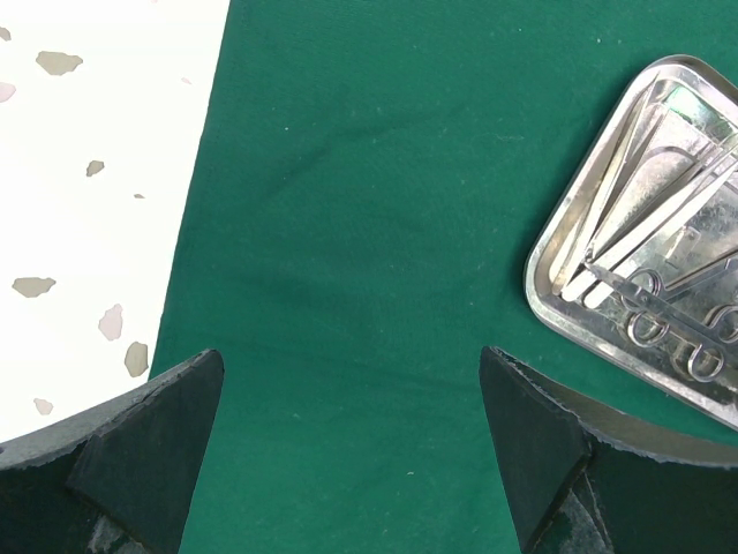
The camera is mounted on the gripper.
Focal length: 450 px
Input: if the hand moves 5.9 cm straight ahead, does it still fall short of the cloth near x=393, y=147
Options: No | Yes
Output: Yes
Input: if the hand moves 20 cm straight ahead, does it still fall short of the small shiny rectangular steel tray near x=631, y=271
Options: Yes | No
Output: No
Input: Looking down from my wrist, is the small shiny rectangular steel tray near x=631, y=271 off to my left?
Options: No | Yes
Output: No
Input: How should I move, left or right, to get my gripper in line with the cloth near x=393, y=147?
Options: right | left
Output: right
